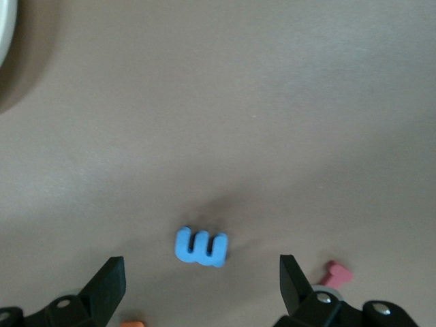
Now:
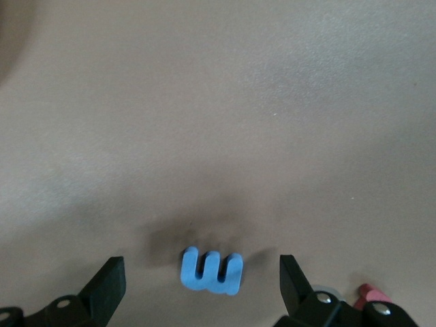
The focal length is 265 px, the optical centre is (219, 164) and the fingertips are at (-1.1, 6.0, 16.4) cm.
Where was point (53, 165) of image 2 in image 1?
[71, 157]
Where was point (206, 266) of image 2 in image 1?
[197, 242]
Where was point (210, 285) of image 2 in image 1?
[200, 258]
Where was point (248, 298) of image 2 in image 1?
[232, 270]
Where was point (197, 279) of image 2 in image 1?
[188, 253]
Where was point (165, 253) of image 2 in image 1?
[163, 232]
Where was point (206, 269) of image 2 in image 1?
[196, 245]
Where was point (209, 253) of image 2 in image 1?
[199, 232]
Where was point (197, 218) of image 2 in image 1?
[191, 203]
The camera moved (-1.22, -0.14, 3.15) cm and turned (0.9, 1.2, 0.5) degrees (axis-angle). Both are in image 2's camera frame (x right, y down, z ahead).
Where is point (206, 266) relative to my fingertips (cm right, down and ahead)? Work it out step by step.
Match in image 1: (197, 242)
Lens distortion: small
With the camera's turn undone = (197, 242) rotated by (-0.9, -1.2, -0.5) degrees = (192, 247)
Parallax in y = 247 - 266 = -19 px
Pixels from centre = 247 - 164 = 83 px
Depth = (focal length · move down - pixels from centre · move ahead) / parallax = (265 · (-0.14) - 83 · 3.15) / (-19) = (-37.1 - 261.45) / (-19) = -298.55 / (-19) = 15.7 cm
Right of the camera = (x - centre x) · depth / focal length = (206 - 219) · 15.7 / 265 = -0.8 cm
Down from the camera = (y - centre y) · depth / focal length = (266 - 164) · 15.7 / 265 = 6.0 cm
Offset = (right, down, depth) - fingertips = (-0.8, 6.0, 15.7) - (-1.1, 6.0, 16.4) = (0.3, 0.0, -0.7) cm
Is that point where the fingertips would close? yes
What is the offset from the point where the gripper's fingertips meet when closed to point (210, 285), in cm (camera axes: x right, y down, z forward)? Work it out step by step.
Match in image 1: (200, 258)
Lens distortion: small
With the camera's turn undone = (200, 258) rotated by (-0.9, -1.2, -0.5) degrees = (195, 263)
Parallax in y = 263 - 285 = -22 px
Pixels from centre = 263 - 164 = 99 px
Depth = (focal length · move down - pixels from centre · move ahead) / parallax = (265 · (-0.14) - 99 · 3.15) / (-22) = (-37.1 - 311.85) / (-22) = -348.95 / (-22) = 15.9 cm
Right of the camera = (x - centre x) · depth / focal length = (210 - 219) · 15.9 / 265 = -0.5 cm
Down from the camera = (y - centre y) · depth / focal length = (285 - 164) · 15.9 / 265 = 7.3 cm
Offset = (right, down, depth) - fingertips = (-0.5, 7.3, 15.9) - (-1.1, 6.0, 16.4) = (0.6, 1.3, -0.5) cm
Is that point where the fingertips would close? maybe
